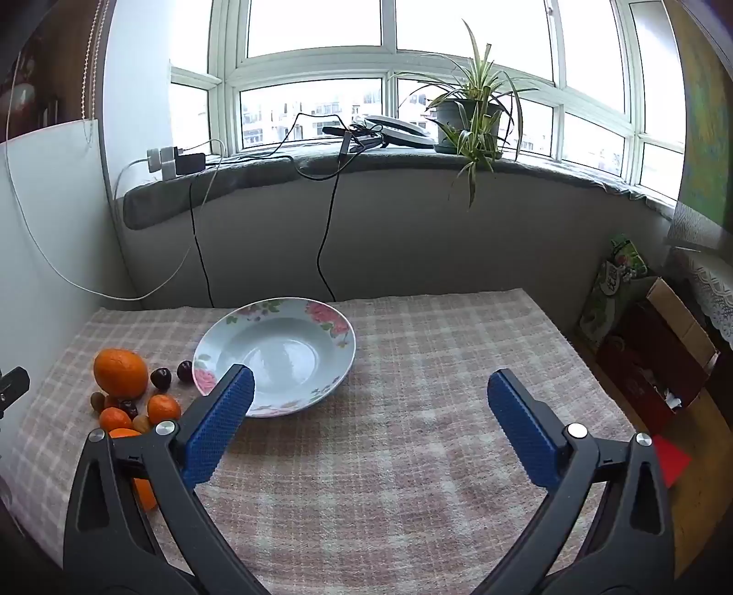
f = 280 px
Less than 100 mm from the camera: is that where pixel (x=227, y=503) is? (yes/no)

No

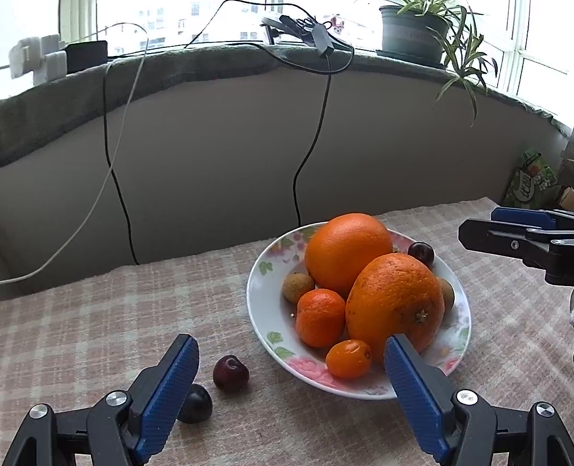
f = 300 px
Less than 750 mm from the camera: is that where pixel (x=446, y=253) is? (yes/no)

Yes

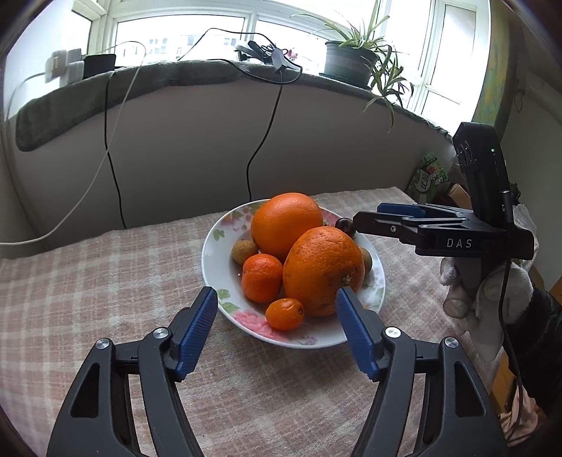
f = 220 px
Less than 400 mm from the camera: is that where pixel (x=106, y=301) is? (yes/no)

Yes

